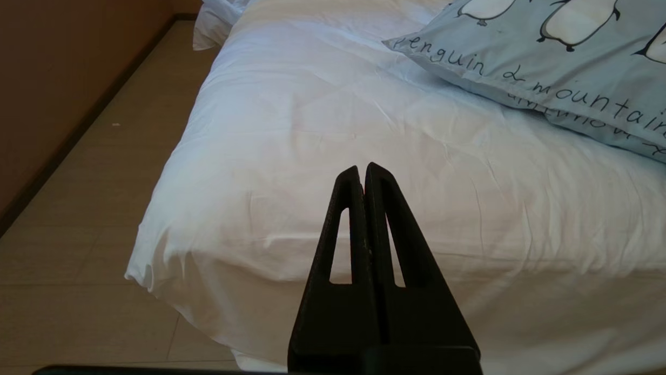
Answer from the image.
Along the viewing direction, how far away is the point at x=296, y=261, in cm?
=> It's 37.2 centimetres away.
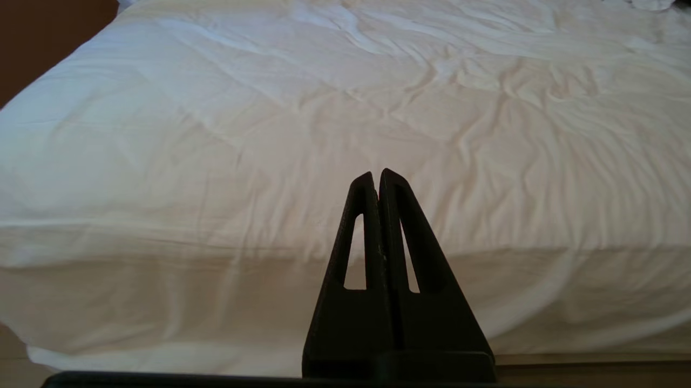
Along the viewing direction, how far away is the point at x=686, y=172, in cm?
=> It's 44.4 centimetres away.
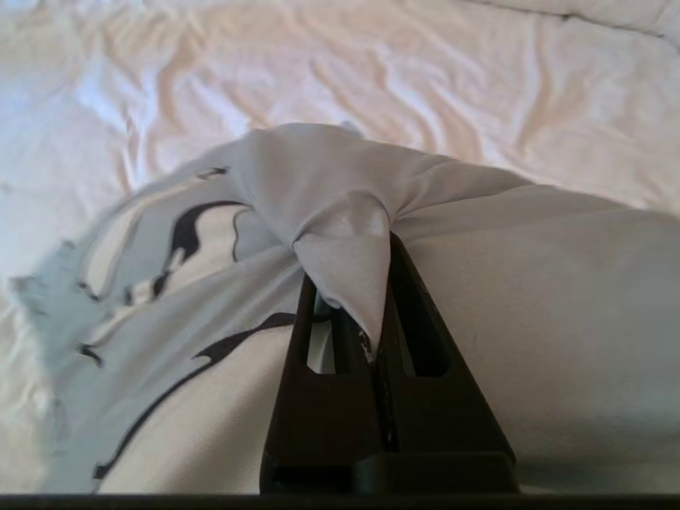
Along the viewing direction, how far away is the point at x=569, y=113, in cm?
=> It's 67.2 centimetres away.
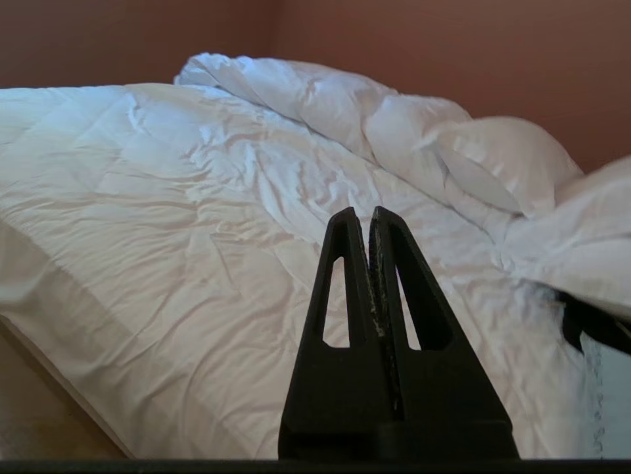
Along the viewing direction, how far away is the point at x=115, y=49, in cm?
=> It's 224.9 centimetres away.
